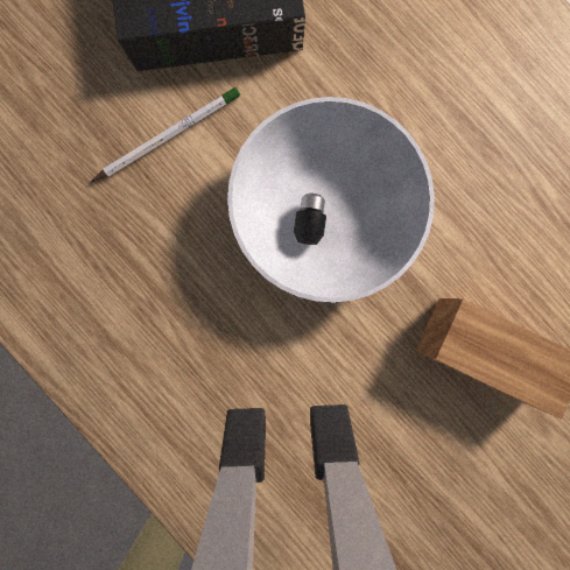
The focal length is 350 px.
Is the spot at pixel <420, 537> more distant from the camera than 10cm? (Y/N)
Y
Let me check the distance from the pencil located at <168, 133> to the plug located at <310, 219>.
roughly 12.9cm
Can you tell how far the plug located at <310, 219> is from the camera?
Around 24.6cm.
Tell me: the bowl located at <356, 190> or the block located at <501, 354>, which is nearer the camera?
The block.
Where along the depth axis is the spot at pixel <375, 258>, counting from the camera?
About 25.7cm.
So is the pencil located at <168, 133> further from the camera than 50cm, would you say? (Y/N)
N
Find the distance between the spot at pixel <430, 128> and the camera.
Estimated at 27.6cm.
